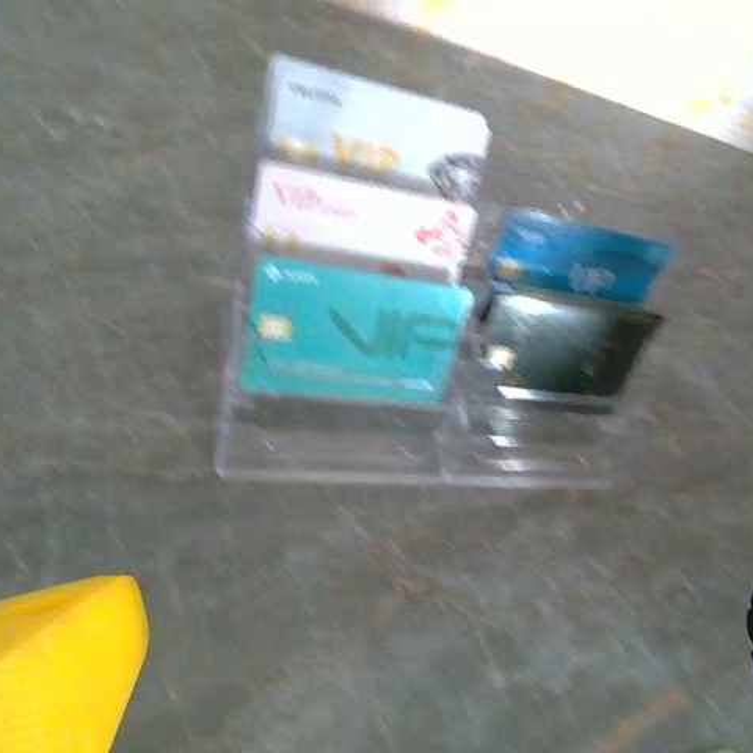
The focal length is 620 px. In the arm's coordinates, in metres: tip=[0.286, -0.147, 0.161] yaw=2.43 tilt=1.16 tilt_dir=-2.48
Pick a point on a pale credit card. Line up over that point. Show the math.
Pale credit card: at (336, 121)
Where the gripper would land: (260, 738)
Gap right in the image ≈ -0.026 m, ignoring height (the point only appears right of the landing spot because of the viewpoint)
Gap up in the image ≈ 0.185 m
Image right, in the arm's axes = (cos(yaw), sin(yaw)) = (cos(2.43), sin(2.43)) = (-0.757, 0.653)
Image up, in the arm's axes = (-sin(yaw), cos(yaw)) = (-0.653, -0.757)
Move = gap right * image right + gap up * image up = -0.026 * (-0.757, 0.653) + 0.185 * (-0.653, -0.757) = (-0.101, -0.157) m
Goal = tip + move = (0.286, -0.147) + (-0.101, -0.157) = (0.185, -0.304) m
Length of the move = sqrt((-0.101)^2 + (-0.157)^2) = 0.187 m
Lined up before moving (within 0.02 m)? 0.187 >= 0.02, so no
